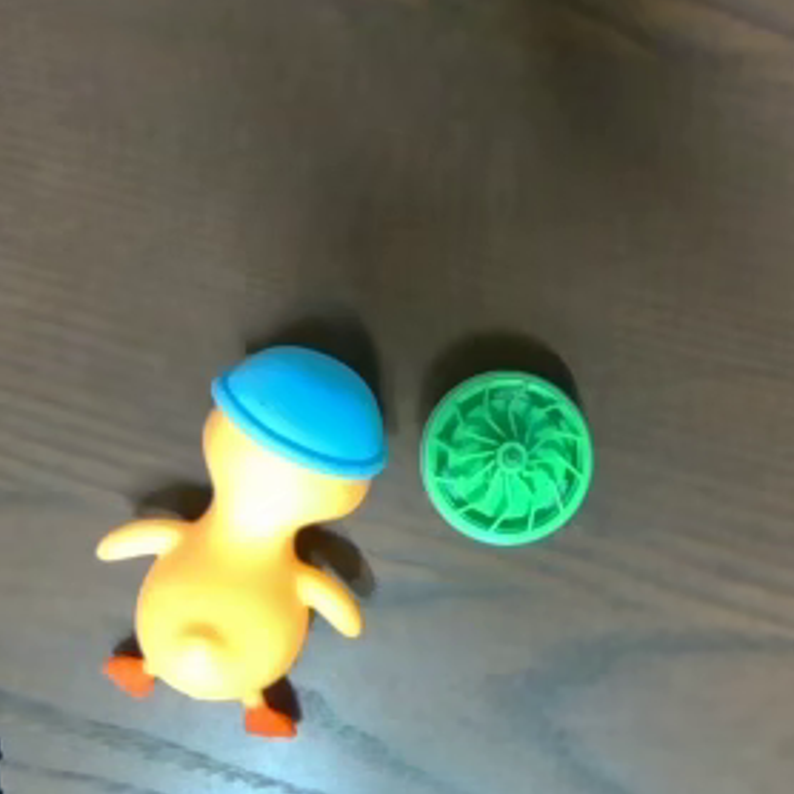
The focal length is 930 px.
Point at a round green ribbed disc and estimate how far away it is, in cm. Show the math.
Location: (506, 458)
Edge pixels: (506, 372), (506, 546)
Apparent size = 546 - 372 = 174 px
Actual size ≈ 5.2 cm
Distance from the camera = focal length · actual size / apparent size = 930 · 5.2 / 174 = 27.8 cm
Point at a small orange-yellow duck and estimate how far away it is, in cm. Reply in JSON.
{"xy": [235, 578], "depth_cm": 26.0}
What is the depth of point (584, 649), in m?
0.302
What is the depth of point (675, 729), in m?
0.303
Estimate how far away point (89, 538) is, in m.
0.296
